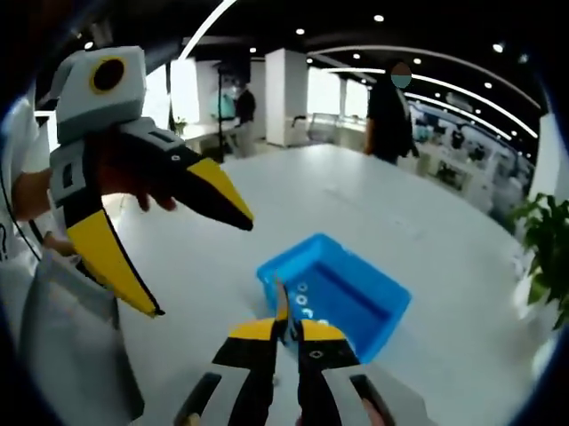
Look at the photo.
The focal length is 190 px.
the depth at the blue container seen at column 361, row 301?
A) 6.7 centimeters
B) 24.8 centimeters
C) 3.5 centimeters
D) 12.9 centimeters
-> B) 24.8 centimeters
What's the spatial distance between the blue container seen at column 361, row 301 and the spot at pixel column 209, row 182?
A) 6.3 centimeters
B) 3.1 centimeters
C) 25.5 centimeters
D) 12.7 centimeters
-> C) 25.5 centimeters
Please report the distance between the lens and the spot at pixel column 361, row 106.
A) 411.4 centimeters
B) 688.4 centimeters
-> A) 411.4 centimeters
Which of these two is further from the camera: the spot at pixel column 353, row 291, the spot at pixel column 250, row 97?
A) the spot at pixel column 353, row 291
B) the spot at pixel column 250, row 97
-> B) the spot at pixel column 250, row 97
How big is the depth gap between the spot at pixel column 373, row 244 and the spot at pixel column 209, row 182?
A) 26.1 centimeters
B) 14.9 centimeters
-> A) 26.1 centimeters
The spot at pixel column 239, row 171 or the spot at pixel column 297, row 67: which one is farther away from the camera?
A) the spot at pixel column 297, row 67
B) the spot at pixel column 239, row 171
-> A) the spot at pixel column 297, row 67
